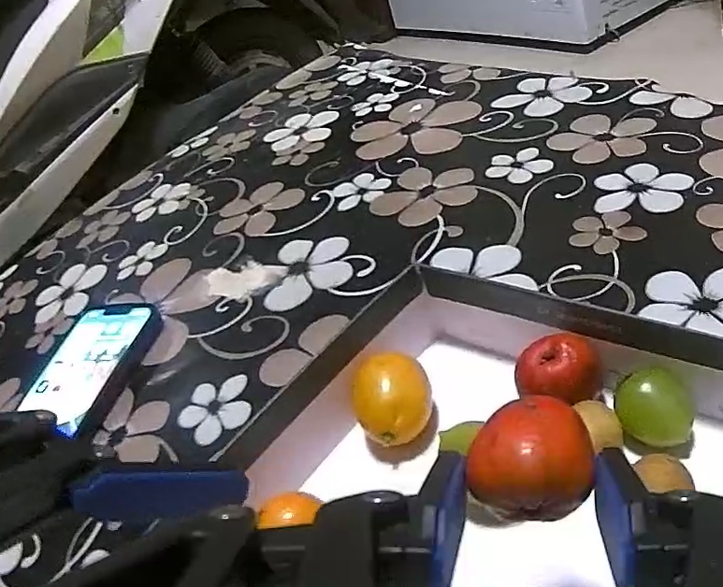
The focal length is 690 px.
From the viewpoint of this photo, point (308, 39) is 146.0 cm away.
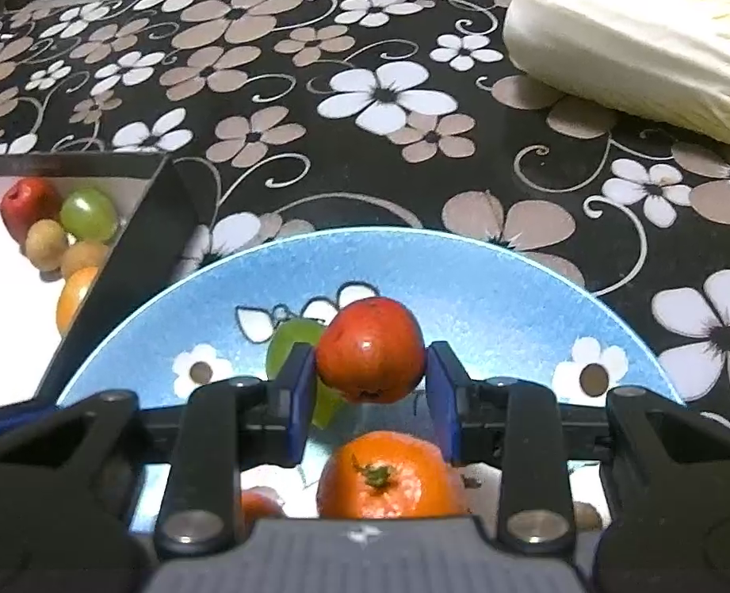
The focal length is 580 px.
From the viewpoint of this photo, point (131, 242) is 22.4 cm away.
